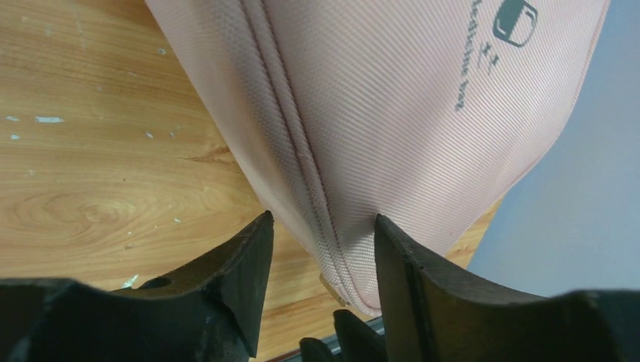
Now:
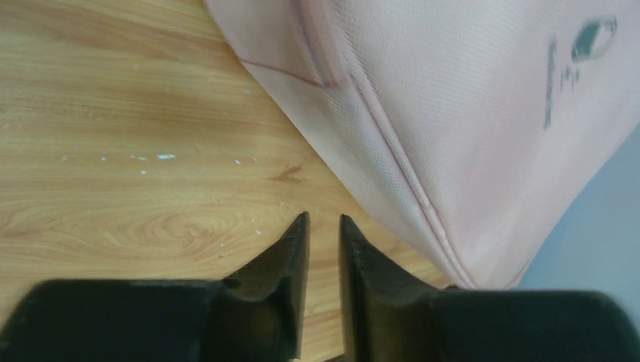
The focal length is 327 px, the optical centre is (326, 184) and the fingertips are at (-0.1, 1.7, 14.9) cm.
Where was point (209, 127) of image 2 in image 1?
[110, 88]
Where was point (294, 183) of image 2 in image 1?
[222, 166]
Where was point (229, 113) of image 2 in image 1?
[137, 75]
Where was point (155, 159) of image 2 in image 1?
[32, 121]
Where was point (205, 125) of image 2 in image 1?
[105, 86]
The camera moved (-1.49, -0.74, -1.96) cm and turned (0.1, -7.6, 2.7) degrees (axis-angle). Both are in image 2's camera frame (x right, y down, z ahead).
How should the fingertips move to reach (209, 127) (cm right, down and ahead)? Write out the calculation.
Match in image 1: (110, 88)
Lens distortion: small
Without the rotation = (110, 88) rotated by (-0.1, 7.6, -2.7) degrees = (164, 104)
Disparity in x = 164 - 209 = -45 px
Pixels from centre = 164 - 326 = -162 px
Depth = (focal length * move right - pixels from centre * move ahead) / disparity = (327 * (-1.49) - (-162) * (-1.96)) / (-45) = (-487.23 - 317.52) / (-45) = -804.75 / (-45) = 17.9 cm
Right of the camera = (x - centre x) * depth / focal length = (209 - 326) * 17.9 / 327 = -6.4 cm
Down from the camera = (y - centre y) * depth / focal length = (127 - 184) * 17.9 / 327 = -3.1 cm
From the fingertips = (right, down, depth) - fingertips = (-6.4, -3.1, 17.9) - (-0.1, 1.7, 14.9) = (-6.3, -4.8, 3.0) cm
Between the fingers? no
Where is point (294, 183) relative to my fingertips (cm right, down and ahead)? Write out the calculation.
Match in image 1: (222, 166)
Lens distortion: small
Without the rotation = (222, 166) rotated by (-0.1, 7.6, -2.7) degrees = (267, 171)
Disparity in x = 267 - 294 = -27 px
Pixels from centre = 267 - 326 = -59 px
Depth = (focal length * move right - pixels from centre * move ahead) / disparity = (327 * (-1.49) - (-59) * (-1.96)) / (-27) = (-487.23 - 115.64) / (-27) = -602.87 / (-27) = 22.3 cm
Right of the camera = (x - centre x) * depth / focal length = (294 - 326) * 22.3 / 327 = -2.2 cm
Down from the camera = (y - centre y) * depth / focal length = (183 - 184) * 22.3 / 327 = -0.1 cm
From the fingertips = (right, down, depth) - fingertips = (-2.2, -0.1, 22.3) - (-0.1, 1.7, 14.9) = (-2.1, -1.8, 7.4) cm
Between the fingers? no
